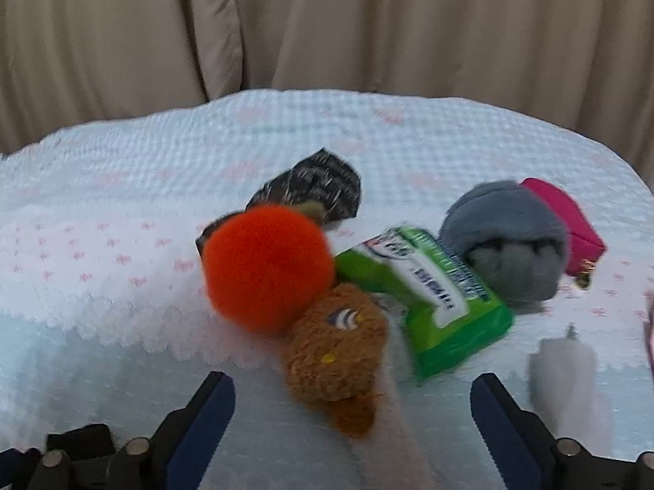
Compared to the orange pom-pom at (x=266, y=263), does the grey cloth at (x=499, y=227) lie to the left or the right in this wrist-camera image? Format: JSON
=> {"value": "right"}
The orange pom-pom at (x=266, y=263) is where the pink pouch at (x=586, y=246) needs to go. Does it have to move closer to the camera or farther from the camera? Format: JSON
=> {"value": "closer"}
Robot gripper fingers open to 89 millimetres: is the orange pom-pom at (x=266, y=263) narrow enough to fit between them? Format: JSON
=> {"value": true}
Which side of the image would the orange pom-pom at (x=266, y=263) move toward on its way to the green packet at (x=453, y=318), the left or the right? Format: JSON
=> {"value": "right"}
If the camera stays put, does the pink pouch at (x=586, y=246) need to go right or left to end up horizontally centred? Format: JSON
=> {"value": "left"}
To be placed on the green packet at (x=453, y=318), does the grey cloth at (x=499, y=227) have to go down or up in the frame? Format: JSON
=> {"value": "down"}
